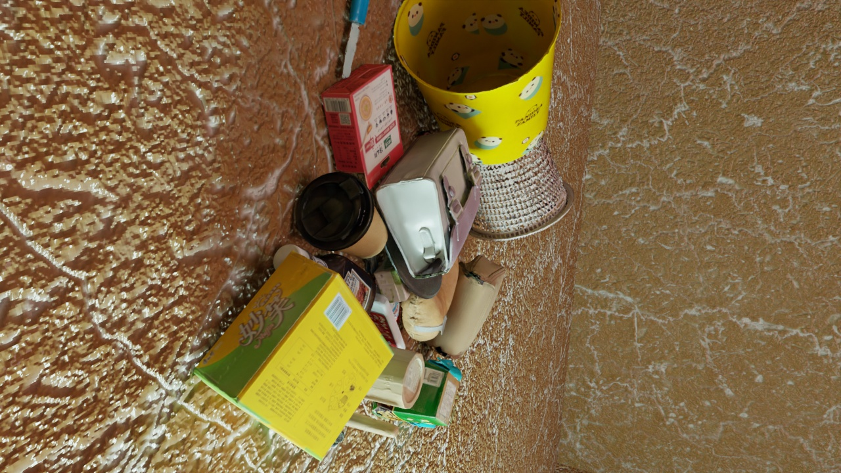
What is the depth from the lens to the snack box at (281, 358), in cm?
66.5
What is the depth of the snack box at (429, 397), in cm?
100.6
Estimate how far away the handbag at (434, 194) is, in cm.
84.8
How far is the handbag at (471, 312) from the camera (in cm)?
114.7
